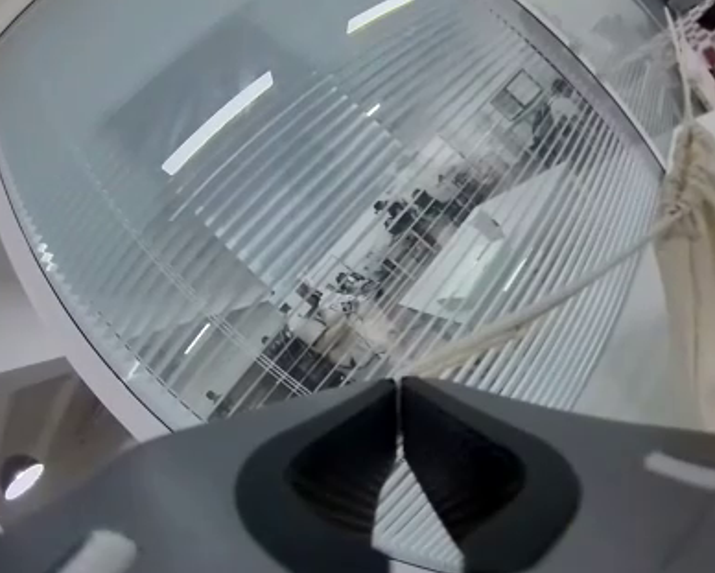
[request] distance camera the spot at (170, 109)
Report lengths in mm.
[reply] 364
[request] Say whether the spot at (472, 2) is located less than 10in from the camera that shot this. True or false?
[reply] False.
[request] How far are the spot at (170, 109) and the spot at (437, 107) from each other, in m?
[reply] 0.464
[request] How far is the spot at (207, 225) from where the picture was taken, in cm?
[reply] 38.0
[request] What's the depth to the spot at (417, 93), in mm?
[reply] 417
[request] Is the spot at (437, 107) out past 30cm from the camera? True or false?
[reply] True.
